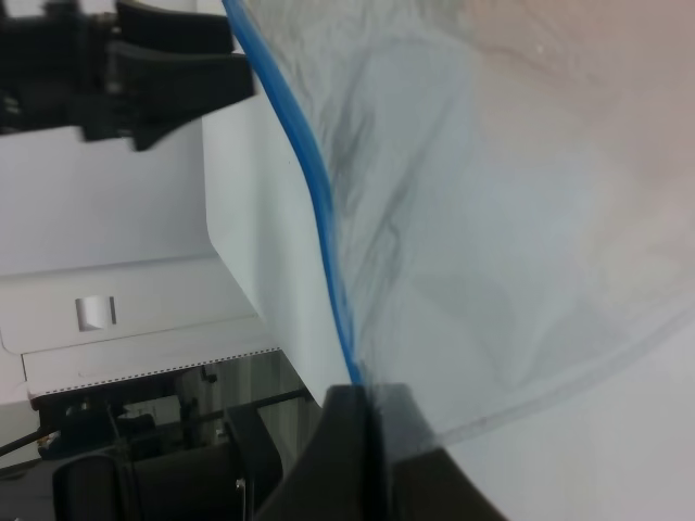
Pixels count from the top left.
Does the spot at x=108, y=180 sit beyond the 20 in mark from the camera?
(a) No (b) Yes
b
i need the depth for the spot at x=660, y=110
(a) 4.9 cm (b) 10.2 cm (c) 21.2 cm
c
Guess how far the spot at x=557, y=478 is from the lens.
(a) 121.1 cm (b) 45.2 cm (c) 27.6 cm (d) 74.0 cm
c
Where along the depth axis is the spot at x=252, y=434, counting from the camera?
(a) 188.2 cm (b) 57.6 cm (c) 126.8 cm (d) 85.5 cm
b
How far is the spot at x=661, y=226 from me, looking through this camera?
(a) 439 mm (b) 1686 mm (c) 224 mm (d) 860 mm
c
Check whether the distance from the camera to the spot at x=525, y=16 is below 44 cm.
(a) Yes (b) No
a
